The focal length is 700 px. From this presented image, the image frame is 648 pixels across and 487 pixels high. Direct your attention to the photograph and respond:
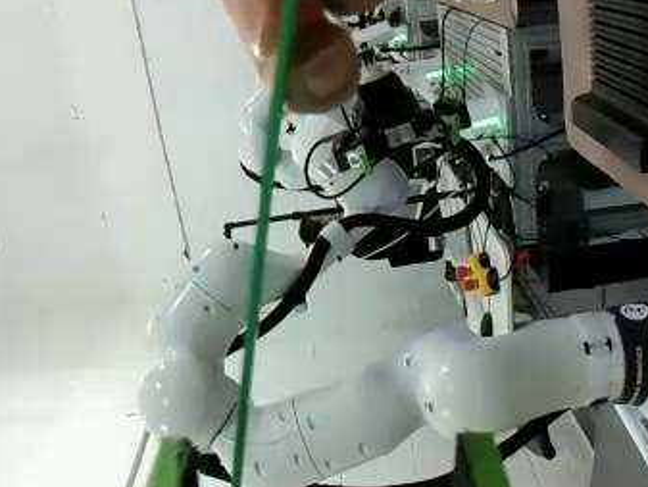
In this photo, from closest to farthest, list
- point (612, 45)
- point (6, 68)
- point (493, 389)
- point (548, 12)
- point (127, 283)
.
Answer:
point (612, 45) < point (493, 389) < point (548, 12) < point (6, 68) < point (127, 283)

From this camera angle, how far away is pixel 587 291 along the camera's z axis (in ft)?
7.148

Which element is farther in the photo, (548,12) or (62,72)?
(62,72)

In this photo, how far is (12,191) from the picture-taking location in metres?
5.115

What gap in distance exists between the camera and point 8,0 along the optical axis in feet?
14.827

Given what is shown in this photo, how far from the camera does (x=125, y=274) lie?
18.129ft

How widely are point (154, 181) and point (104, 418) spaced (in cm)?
191.7

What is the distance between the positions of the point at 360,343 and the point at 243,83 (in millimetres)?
2065

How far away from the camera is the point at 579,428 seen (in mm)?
3068

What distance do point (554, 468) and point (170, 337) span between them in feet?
9.025

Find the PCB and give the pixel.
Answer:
[260, 239]

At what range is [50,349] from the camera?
497.3cm

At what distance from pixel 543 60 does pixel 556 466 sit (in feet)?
6.826

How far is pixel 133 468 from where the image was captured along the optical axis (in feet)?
12.256

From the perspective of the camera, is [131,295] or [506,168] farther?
[131,295]

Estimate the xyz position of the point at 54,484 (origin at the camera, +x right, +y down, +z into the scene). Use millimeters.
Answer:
(-1545, 1374, 3600)

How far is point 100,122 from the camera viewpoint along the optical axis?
500.0cm

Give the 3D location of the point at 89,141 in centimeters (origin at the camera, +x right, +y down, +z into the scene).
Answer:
(-178.7, -79.1, 504.9)
